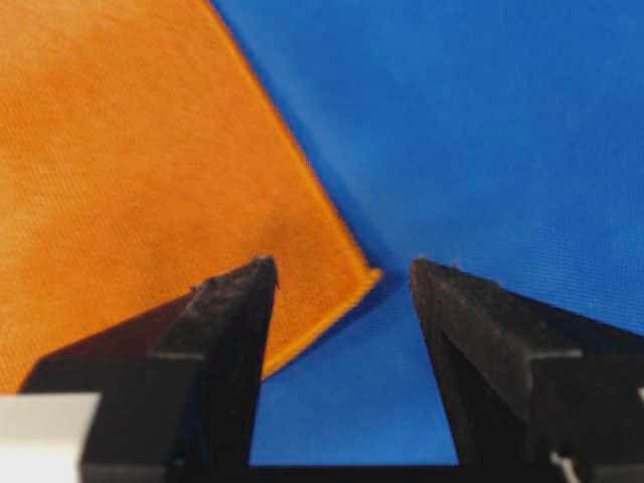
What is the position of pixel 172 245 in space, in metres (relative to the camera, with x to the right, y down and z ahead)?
(-0.050, -0.002, 0.224)

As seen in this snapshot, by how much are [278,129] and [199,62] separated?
0.04 meters

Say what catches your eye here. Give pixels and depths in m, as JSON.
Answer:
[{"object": "towel", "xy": [132, 171], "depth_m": 0.232}]

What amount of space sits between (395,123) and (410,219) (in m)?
0.04

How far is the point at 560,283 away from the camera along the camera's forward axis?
0.21m

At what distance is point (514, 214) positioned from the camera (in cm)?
22.1

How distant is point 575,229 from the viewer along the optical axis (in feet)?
0.71

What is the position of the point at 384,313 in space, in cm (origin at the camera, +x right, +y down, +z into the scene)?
(2.2, 2.1, 22.0)

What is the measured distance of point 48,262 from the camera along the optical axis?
0.728 ft

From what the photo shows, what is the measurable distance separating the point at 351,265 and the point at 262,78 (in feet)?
0.26

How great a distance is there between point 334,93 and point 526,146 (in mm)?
71

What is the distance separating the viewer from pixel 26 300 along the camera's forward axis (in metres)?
0.22

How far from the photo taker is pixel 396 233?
0.22m

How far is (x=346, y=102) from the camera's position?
0.779ft

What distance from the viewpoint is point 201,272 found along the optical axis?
0.724 ft
